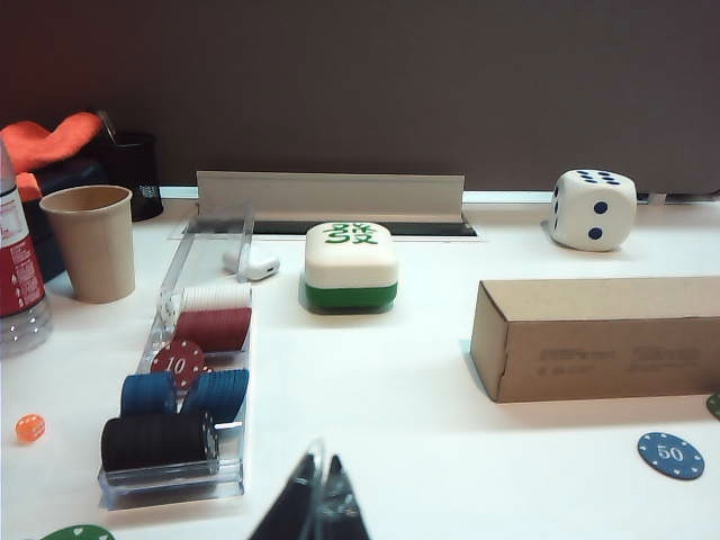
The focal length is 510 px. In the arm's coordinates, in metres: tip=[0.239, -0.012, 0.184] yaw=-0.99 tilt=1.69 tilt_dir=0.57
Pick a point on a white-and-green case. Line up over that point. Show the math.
White-and-green case: at (349, 264)
Going straight down, the gripper lands: below the picture
Gap right in the picture ≈ -0.011 m
Gap up in the picture ≈ 0.344 m
Picture right, in the arm's axes = (cos(yaw), sin(yaw)) = (cos(-0.99), sin(-0.99)) = (0.549, -0.836)
Picture up, in the arm's axes = (-sin(yaw), cos(yaw)) = (0.836, 0.549)
Move = gap right · picture right + gap up · picture up = -0.011 · (0.549, -0.836) + 0.344 · (0.836, 0.549) = (0.282, 0.198) m
Target = tip + move = (0.239, -0.012) + (0.282, 0.198) = (0.521, 0.186) m
Length of the move = √(0.282² + 0.198²) = 0.345 m
Lined up already (within 0.02 m)? 0.345 ≥ 0.02, so no
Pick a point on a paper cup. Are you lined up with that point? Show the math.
Paper cup: at (90, 242)
Going straight down, the gripper lands: below the picture
Gap right in the picture ≈ -0.235 m
Gap up in the picture ≈ 0.348 m
Picture right, in the arm's axes = (cos(yaw), sin(yaw)) = (cos(-0.99), sin(-0.99)) = (0.549, -0.836)
Picture up, in the arm's axes = (-sin(yaw), cos(yaw)) = (0.836, 0.549)
Move = gap right · picture right + gap up · picture up = -0.235 · (0.549, -0.836) + 0.348 · (0.836, 0.549) = (0.162, 0.388) m
Target = tip + move = (0.239, -0.012) + (0.162, 0.388) = (0.401, 0.376) m
Length of the move = √(0.162² + 0.388²) = 0.420 m
Lined up (within 0.02 m)? 0.420 ≥ 0.02, so no
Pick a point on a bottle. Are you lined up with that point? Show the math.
Bottle: at (17, 281)
Going straight down, the gripper lands: below the picture
Gap right in the picture ≈ -0.257 m
Gap up in the picture ≈ 0.280 m
Picture right, in the arm's axes = (cos(yaw), sin(yaw)) = (cos(-0.99), sin(-0.99)) = (0.549, -0.836)
Picture up, in the arm's axes = (-sin(yaw), cos(yaw)) = (0.836, 0.549)
Move = gap right · picture right + gap up · picture up = -0.257 · (0.549, -0.836) + 0.280 · (0.836, 0.549) = (0.093, 0.369) m
Target = tip + move = (0.239, -0.012) + (0.093, 0.369) = (0.332, 0.357) m
Length of the move = √(0.093² + 0.369²) = 0.381 m
Lined up (within 0.02 m)? 0.381 ≥ 0.02, so no
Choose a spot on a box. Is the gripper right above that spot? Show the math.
Box: at (596, 338)
Going straight down, the gripper lands: below the picture
Gap right in the picture ≈ 0.164 m
Gap up in the picture ≈ 0.238 m
Picture right, in the arm's axes = (cos(yaw), sin(yaw)) = (cos(-0.99), sin(-0.99)) = (0.549, -0.836)
Picture up, in the arm's axes = (-sin(yaw), cos(yaw)) = (0.836, 0.549)
Move = gap right · picture right + gap up · picture up = 0.164 · (0.549, -0.836) + 0.238 · (0.836, 0.549) = (0.289, -0.006) m
Target = tip + move = (0.239, -0.012) + (0.289, -0.006) = (0.528, -0.018) m
Length of the move = √(0.289² + (-0.006)²) = 0.289 m
Lined up (within 0.02 m)? 0.289 ≥ 0.02, so no
